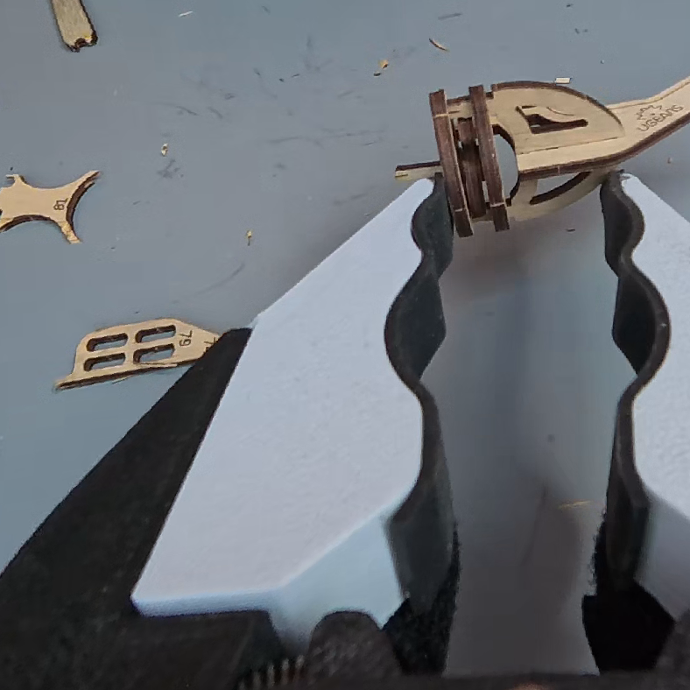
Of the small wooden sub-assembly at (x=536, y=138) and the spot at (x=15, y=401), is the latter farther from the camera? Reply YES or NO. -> YES
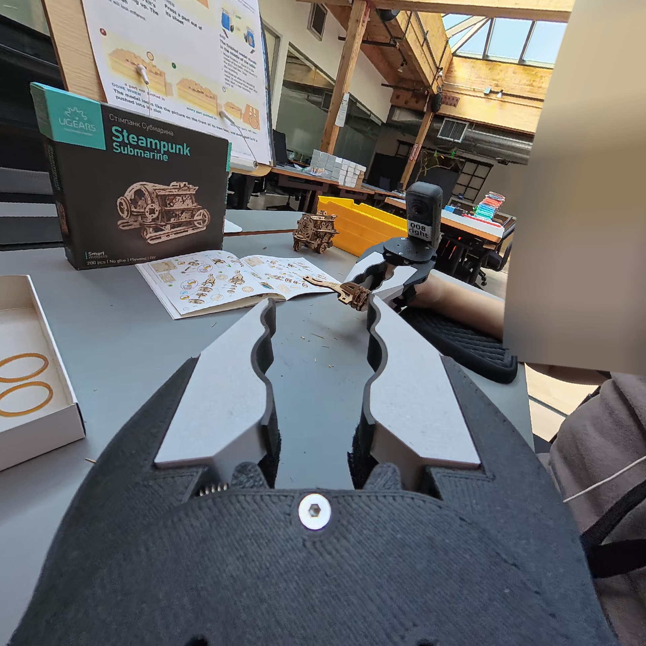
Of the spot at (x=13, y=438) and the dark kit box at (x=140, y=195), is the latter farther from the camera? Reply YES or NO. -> YES
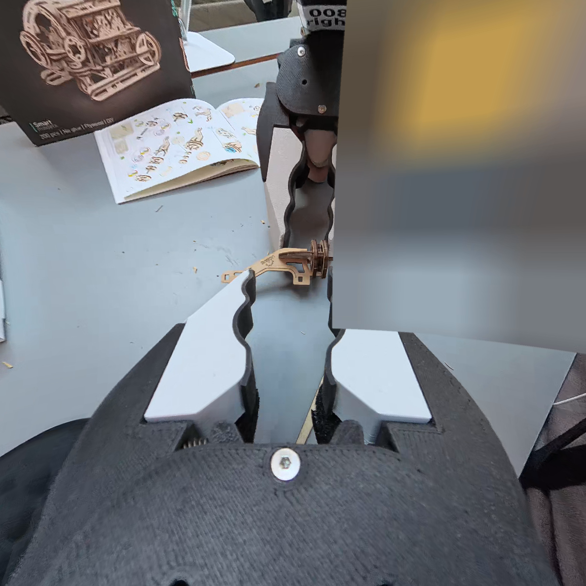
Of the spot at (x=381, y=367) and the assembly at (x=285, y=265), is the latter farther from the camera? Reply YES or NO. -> YES
